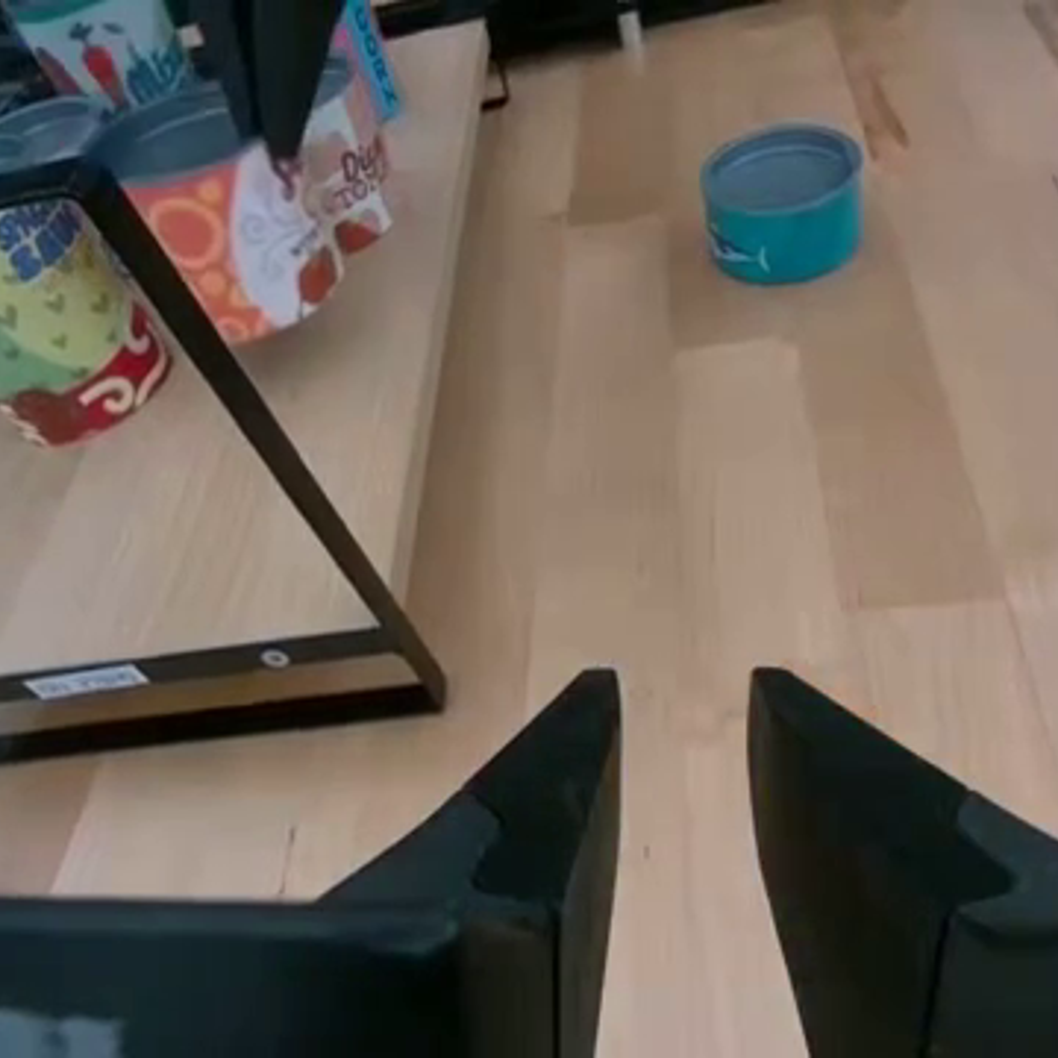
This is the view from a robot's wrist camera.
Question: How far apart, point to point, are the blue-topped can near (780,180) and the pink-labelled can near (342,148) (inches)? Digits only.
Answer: 7

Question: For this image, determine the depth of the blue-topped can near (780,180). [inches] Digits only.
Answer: 15

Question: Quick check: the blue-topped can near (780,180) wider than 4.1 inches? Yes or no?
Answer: no

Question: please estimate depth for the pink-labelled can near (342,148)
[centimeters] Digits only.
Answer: 36

